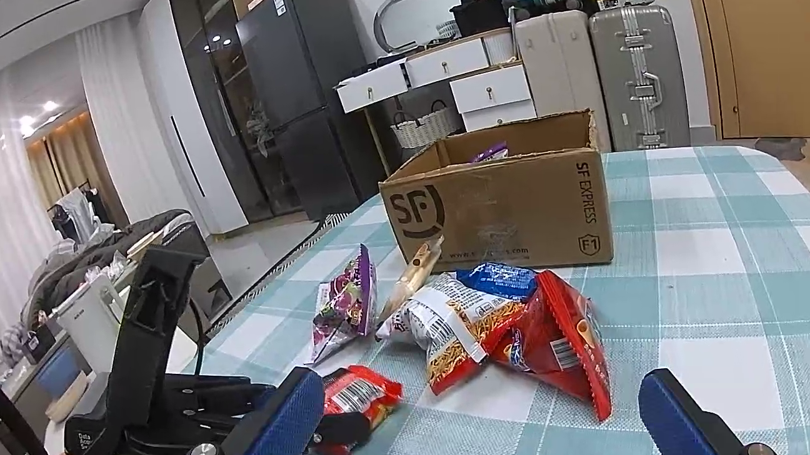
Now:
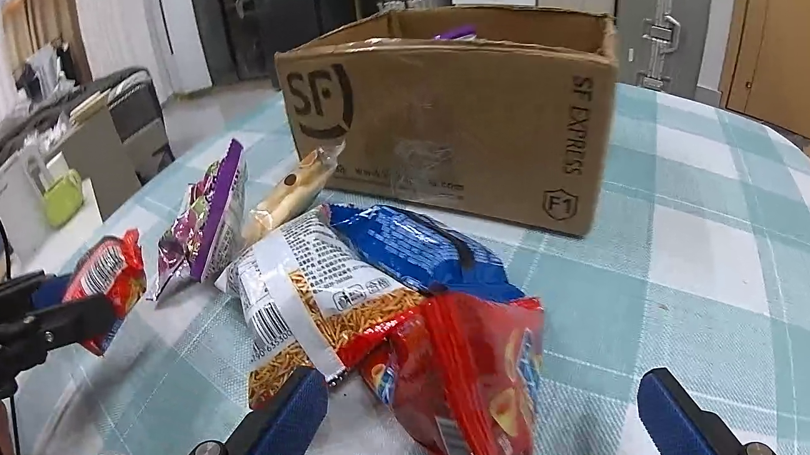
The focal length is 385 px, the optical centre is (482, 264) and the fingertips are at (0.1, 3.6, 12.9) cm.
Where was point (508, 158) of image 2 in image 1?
[551, 223]
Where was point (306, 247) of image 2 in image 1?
[451, 289]
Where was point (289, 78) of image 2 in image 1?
[392, 199]
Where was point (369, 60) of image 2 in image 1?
[451, 179]
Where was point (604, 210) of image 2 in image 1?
[620, 243]
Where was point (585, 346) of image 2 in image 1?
[624, 318]
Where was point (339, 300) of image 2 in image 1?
[478, 311]
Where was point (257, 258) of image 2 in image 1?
[420, 300]
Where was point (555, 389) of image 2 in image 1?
[612, 342]
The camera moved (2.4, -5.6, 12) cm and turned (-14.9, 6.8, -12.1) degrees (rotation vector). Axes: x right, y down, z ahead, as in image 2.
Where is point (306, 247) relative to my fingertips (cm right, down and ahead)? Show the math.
In image 1: (451, 289)
Lens distortion: too large to triangulate
Estimated depth ≈ 15.3 cm
Right of the camera ≈ -7.6 cm
Down from the camera ≈ -0.7 cm
From the fingertips = (right, down, depth) − fingertips = (-7.6, -0.7, 15.3) − (0.1, 3.6, 12.9) = (-7.7, -4.3, 2.4) cm
Between the fingers? no
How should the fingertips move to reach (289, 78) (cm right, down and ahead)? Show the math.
In image 1: (392, 199)
Lens distortion: too large to triangulate
Estimated depth ≈ 21.4 cm
Right of the camera ≈ -13.1 cm
Down from the camera ≈ -12.6 cm
From the fingertips = (right, down, depth) − fingertips = (-13.1, -12.6, 21.4) − (0.1, 3.6, 12.9) = (-13.2, -16.2, 8.5) cm
Between the fingers? no
